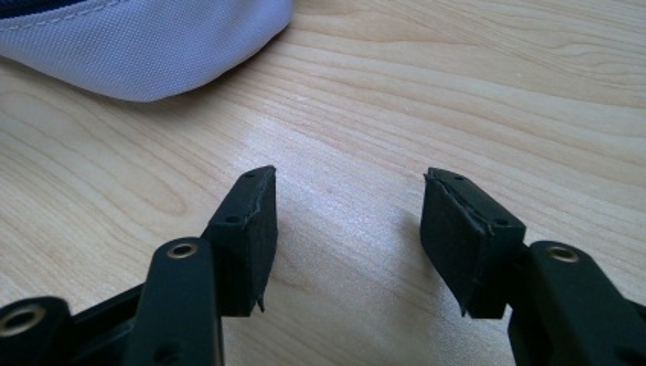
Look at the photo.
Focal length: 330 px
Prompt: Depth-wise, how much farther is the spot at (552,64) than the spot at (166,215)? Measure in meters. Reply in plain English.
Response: Something like 0.038 meters.

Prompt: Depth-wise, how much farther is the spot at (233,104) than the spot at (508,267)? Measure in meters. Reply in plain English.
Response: Something like 0.068 meters.

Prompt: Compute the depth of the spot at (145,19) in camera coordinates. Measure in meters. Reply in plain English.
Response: Roughly 0.098 meters.

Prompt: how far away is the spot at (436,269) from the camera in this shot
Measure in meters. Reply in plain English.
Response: Maybe 0.094 meters.

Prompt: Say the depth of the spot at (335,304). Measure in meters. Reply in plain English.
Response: The camera is 0.097 meters from the spot at (335,304).

